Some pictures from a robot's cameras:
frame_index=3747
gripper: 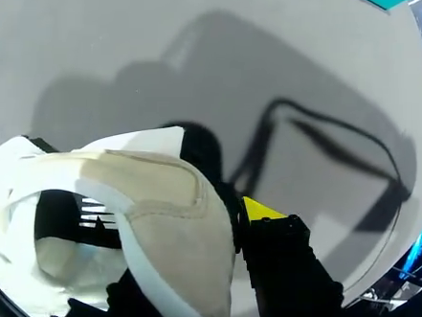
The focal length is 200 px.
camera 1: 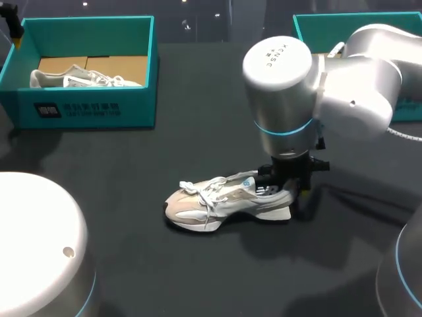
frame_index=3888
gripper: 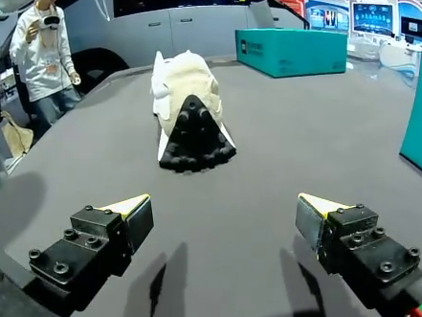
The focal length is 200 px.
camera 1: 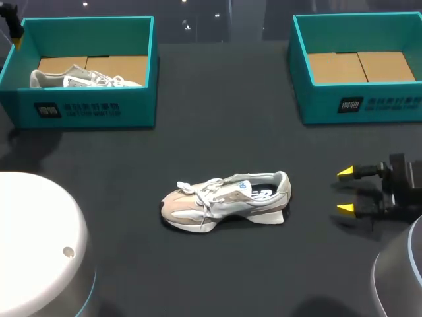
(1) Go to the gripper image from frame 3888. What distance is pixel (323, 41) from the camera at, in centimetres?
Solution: 47.1
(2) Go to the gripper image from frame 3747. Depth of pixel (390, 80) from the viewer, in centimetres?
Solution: 22.8
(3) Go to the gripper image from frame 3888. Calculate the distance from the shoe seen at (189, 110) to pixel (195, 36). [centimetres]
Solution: 261.0
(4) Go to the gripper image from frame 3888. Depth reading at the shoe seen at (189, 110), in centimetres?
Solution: 18.5
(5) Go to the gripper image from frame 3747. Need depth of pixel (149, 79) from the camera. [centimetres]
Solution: 16.8
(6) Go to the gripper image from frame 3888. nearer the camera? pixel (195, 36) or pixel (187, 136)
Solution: pixel (187, 136)
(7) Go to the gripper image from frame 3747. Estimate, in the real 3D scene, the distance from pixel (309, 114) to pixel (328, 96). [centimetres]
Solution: 3.9
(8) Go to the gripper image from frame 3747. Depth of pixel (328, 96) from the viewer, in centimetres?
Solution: 20.3
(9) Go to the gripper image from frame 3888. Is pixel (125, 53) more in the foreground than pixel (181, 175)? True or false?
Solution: False
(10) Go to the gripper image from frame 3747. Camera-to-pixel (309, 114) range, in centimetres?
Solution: 19.9
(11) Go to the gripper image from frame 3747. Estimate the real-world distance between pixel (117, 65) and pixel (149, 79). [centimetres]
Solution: 3.6
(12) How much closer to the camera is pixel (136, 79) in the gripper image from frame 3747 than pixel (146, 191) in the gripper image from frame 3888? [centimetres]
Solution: 4.1
